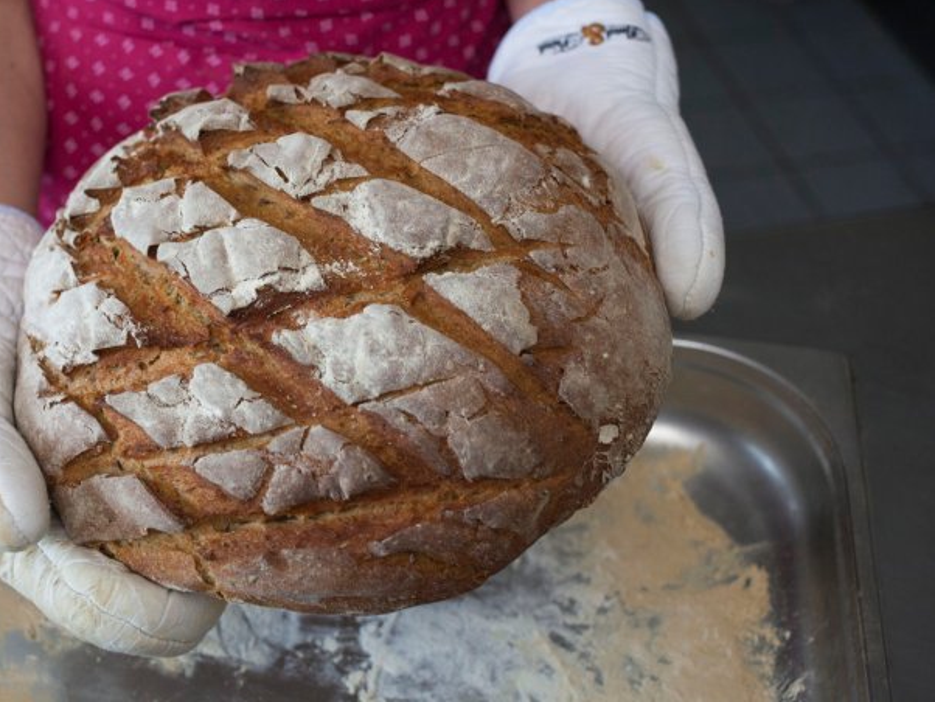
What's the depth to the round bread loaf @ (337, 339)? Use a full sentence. In this image, the depth of the round bread loaf @ (337, 339) is roughly 75.9 centimeters.
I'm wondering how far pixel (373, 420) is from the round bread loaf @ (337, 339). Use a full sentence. The real-world distance between the round bread loaf @ (337, 339) and pixel (373, 420) is approximately 4.0 centimeters.
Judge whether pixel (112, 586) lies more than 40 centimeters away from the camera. Yes.
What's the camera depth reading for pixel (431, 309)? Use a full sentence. Pixel (431, 309) has a depth from the camera of 76.8 centimeters.
